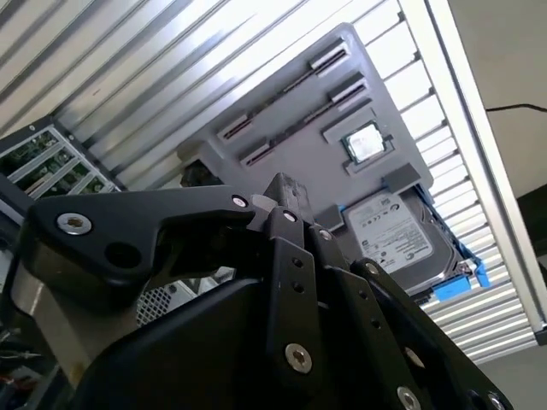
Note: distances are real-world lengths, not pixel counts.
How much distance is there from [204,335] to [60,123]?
369 mm

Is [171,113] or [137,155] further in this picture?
[137,155]

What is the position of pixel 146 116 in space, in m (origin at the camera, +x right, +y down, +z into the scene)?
(-0.130, -0.091, 0.348)

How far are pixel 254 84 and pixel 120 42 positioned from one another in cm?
12.9

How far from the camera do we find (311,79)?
0.323 meters

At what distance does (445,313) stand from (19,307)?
22.08 inches

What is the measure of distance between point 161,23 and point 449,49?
269 mm

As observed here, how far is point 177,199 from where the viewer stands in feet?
0.308

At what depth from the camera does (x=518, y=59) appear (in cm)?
106.3

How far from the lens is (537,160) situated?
1242 mm

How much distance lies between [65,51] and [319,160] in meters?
0.269

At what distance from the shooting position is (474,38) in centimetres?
103.0

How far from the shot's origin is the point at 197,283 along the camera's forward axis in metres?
0.426

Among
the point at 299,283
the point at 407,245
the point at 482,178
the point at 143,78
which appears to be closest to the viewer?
the point at 299,283

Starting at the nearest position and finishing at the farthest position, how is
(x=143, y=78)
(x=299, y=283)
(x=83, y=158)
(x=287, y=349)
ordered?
(x=287, y=349) < (x=299, y=283) < (x=143, y=78) < (x=83, y=158)

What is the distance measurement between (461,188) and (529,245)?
5.83 inches

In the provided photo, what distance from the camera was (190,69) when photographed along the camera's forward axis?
1.063 feet

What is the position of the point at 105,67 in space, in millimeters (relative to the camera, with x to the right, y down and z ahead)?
(-161, -131, 322)

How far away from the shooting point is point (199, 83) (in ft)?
1.086

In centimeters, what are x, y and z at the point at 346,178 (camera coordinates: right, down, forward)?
(8.3, -2.9, 37.9)

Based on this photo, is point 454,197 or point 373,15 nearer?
point 373,15

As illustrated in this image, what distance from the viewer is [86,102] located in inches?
13.35

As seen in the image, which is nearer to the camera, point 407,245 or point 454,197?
point 407,245
